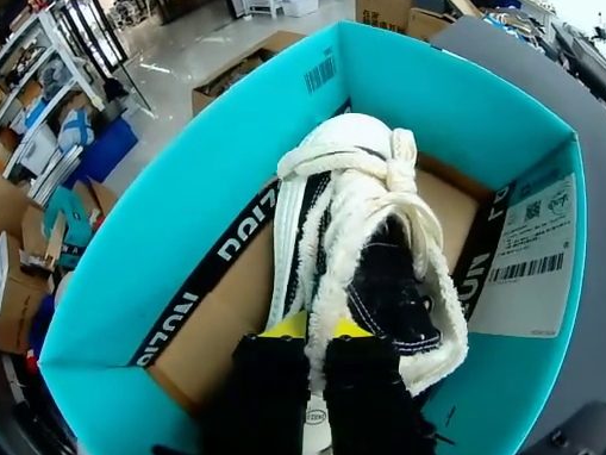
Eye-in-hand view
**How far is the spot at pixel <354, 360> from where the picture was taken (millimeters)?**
Roughly 78 mm from the viewpoint.

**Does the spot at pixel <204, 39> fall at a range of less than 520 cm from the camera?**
Yes

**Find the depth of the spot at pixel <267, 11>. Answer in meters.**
It's roughly 2.099 m from the lens.

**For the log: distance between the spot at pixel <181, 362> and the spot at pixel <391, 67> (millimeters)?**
About 330 mm.

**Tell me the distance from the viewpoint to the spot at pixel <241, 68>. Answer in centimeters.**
Maybe 116.6 cm.

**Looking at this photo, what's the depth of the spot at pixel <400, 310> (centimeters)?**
The camera is 11.3 cm from the spot at pixel <400, 310>.

